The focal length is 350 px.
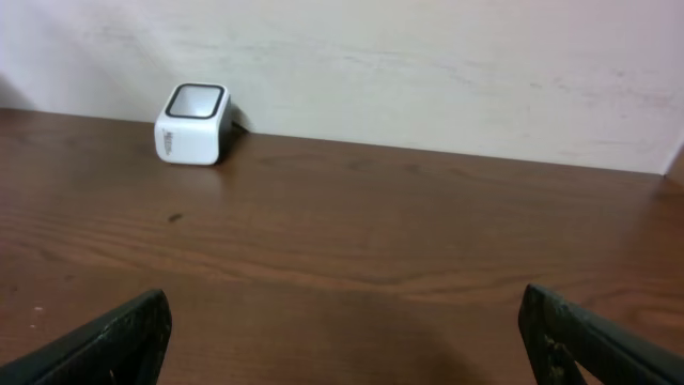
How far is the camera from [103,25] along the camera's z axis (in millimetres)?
541

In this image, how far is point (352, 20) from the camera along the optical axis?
0.514 m

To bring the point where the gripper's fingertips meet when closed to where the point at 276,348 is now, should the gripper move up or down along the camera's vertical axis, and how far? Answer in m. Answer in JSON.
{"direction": "down", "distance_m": 0.085}

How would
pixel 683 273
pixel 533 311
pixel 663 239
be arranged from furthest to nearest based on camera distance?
1. pixel 663 239
2. pixel 683 273
3. pixel 533 311

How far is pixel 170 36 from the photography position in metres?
0.543

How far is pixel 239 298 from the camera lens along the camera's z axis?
11.83 inches

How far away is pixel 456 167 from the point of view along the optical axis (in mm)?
567

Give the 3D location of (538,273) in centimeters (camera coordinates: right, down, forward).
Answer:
(20.9, 8.6, 36.1)

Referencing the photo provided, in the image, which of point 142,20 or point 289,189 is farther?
point 142,20

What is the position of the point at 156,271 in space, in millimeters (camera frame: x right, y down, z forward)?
(-169, 74, 320)

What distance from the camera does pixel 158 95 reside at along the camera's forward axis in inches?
23.37

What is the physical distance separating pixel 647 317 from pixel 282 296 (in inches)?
13.35

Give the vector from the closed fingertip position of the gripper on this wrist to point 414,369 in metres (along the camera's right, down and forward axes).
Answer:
(0.057, 0.099, 0.163)

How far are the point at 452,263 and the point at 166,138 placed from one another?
401 mm

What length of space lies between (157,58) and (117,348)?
23.72 inches

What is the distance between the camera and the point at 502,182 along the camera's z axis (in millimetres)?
535

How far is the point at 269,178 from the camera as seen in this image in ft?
1.589

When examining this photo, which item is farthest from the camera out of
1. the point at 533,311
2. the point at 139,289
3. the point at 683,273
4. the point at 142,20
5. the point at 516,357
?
the point at 142,20

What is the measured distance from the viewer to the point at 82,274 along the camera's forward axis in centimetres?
30.9

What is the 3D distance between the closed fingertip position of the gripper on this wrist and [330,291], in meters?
0.230

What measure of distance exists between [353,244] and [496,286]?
14.9cm

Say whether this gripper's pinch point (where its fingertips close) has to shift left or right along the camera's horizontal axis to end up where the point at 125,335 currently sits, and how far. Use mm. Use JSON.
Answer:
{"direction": "left", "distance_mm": 47}

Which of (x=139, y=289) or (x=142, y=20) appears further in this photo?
(x=142, y=20)

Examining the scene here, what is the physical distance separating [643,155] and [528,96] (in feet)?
0.782

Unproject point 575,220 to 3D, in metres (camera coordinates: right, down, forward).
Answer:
(0.313, 0.039, 0.455)

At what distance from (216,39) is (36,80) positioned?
1.117ft

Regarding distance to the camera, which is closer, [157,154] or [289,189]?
[289,189]
